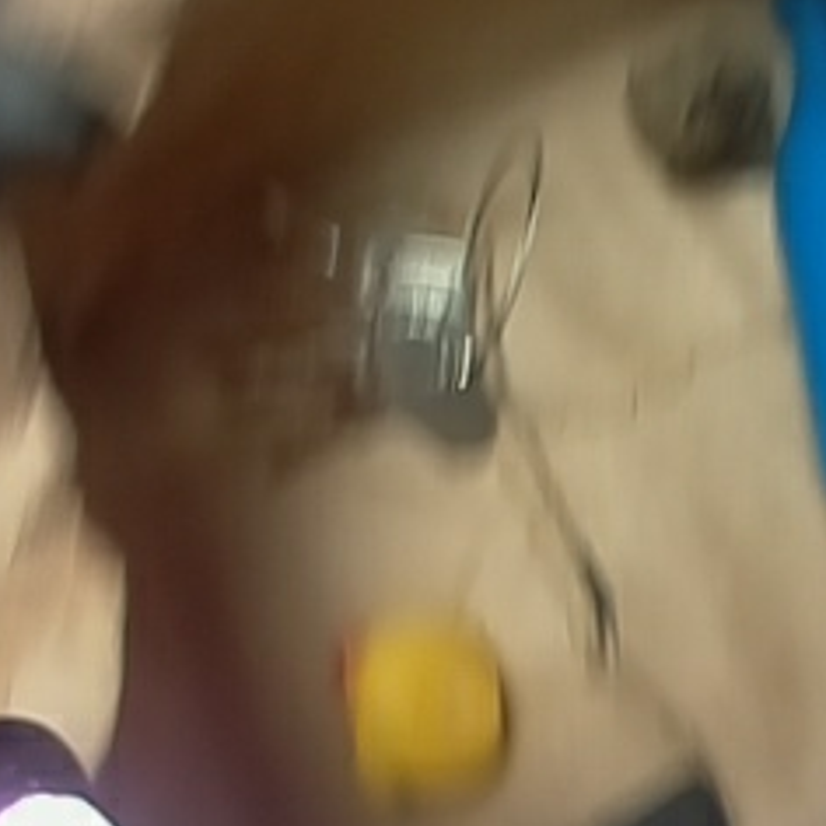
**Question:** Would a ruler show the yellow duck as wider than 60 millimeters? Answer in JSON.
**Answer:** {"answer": false}

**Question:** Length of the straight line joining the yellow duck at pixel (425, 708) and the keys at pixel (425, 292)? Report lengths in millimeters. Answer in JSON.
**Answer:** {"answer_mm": 88}

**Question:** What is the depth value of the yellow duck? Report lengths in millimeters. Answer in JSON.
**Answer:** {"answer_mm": 218}

